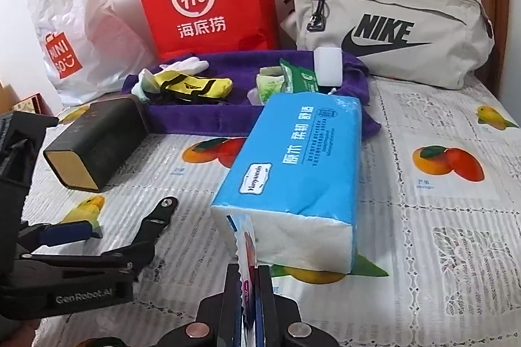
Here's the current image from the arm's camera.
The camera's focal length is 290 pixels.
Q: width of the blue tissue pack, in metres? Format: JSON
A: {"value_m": 0.085}
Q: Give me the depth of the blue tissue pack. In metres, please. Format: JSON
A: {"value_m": 0.178}
